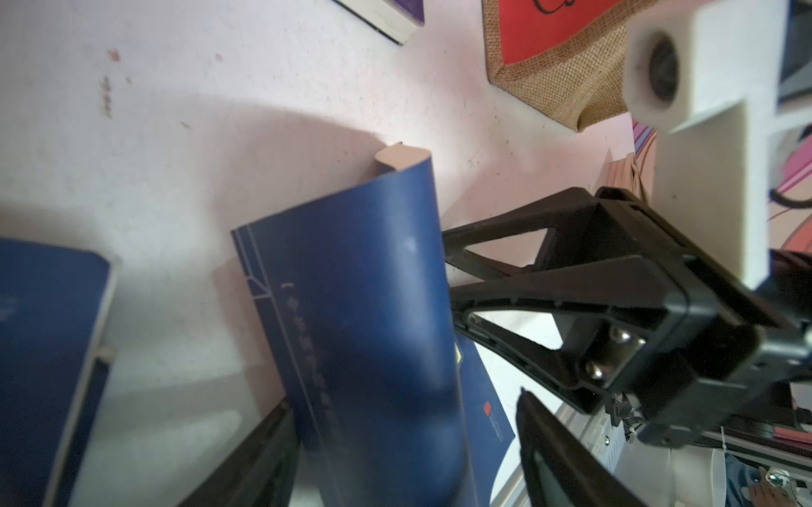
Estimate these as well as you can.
Input: how much do i slide the jaws over and up or down so they're lined up on the book at pixel (396, 18)
(in metres)
Output: You'd go 0.005 metres to the left and 0.117 metres up.
Input: Robot self-check: advance 0.056 metres in gripper direction; still short of the book at pixel (396, 18)?
Output: Yes
